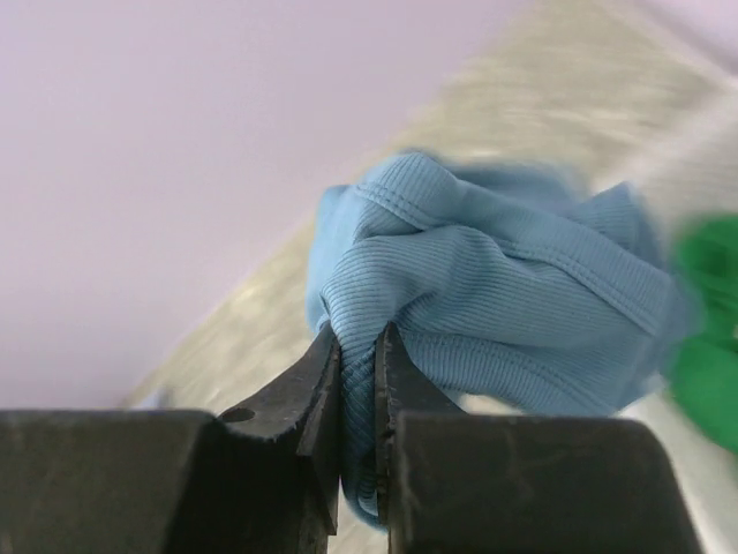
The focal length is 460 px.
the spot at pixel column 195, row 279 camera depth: 77.8 centimetres
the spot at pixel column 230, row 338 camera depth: 78.6 centimetres
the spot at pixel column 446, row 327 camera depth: 14.5 centimetres
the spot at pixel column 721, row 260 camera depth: 34.7 centimetres
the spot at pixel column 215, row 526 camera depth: 3.4 centimetres
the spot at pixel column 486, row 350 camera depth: 14.9 centimetres
